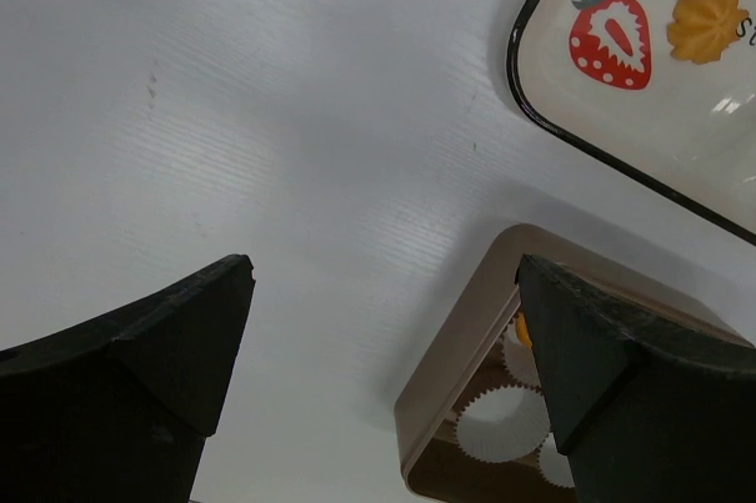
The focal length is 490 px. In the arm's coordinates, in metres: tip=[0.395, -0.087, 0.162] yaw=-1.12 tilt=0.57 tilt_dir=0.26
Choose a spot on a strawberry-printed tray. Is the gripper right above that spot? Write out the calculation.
Strawberry-printed tray: pixel (654, 48)
Going straight down, the gripper lands at: (363, 158)
Offset right in the picture ~ 0.167 m
Offset up in the picture ~ 0.061 m
Picture right, in the arm's axes = (cos(yaw), sin(yaw)) = (cos(-1.12), sin(-1.12)) = (0.436, -0.900)
Picture up, in the arm's axes = (-sin(yaw), cos(yaw)) = (0.900, 0.436)
Move = offset right * picture right + offset up * picture up = 0.167 * (0.436, -0.900) + 0.061 * (0.900, 0.436) = (0.128, -0.124) m
Target = tip + move = (0.395, -0.087) + (0.128, -0.124) = (0.523, -0.211) m
Length of the move = sqrt(0.128**2 + (-0.124)**2) = 0.178 m
Lined up (within 0.02 m)? 0.178 >= 0.02, so no
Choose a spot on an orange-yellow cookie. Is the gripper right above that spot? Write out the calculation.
Orange-yellow cookie: pixel (709, 16)
Going straight down, the gripper lands at: (363, 158)
Offset right in the picture ~ 0.196 m
Offset up in the picture ~ 0.077 m
Picture right, in the arm's axes = (cos(yaw), sin(yaw)) = (cos(-1.12), sin(-1.12)) = (0.436, -0.900)
Picture up, in the arm's axes = (-sin(yaw), cos(yaw)) = (0.900, 0.436)
Move = offset right * picture right + offset up * picture up = 0.196 * (0.436, -0.900) + 0.077 * (0.900, 0.436) = (0.155, -0.143) m
Target = tip + move = (0.395, -0.087) + (0.155, -0.143) = (0.550, -0.230) m
Length of the move = sqrt(0.155**2 + (-0.143)**2) = 0.211 m
Lined up (within 0.02 m)? 0.211 >= 0.02, so no
